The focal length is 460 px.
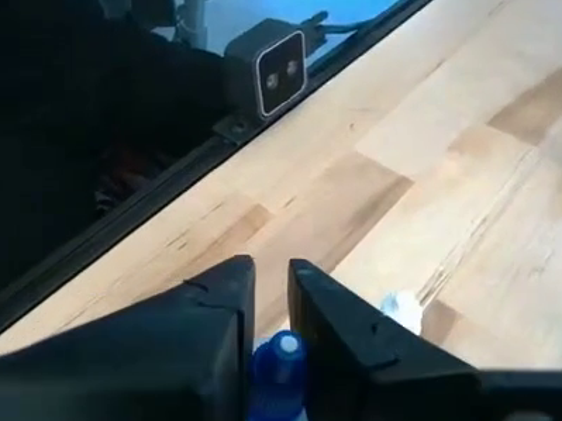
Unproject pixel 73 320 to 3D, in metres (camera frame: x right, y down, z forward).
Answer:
(-0.101, 0.054, 0.213)

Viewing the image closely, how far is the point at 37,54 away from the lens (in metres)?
0.604

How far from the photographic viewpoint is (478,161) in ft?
0.911

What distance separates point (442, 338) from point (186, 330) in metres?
0.170

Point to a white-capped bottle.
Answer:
(402,313)

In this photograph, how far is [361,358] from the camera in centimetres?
6.3

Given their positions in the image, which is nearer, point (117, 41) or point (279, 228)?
point (279, 228)

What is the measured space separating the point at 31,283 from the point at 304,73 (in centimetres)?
20.6

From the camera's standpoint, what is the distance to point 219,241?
0.242m

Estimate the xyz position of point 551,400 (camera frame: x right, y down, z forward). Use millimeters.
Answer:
(21, 15, 38)

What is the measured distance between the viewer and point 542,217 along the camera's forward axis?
25.2cm

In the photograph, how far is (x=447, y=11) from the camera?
0.386m

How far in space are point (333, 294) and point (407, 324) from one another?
0.326 feet

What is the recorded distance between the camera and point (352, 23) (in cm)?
37.0

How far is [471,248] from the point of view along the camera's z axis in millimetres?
240

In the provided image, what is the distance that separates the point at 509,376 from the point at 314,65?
1.047 ft

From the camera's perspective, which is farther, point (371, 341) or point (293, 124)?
point (293, 124)

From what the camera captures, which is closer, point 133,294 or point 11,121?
point 133,294

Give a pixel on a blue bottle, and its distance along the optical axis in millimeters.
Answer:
(275,365), 85 millimeters
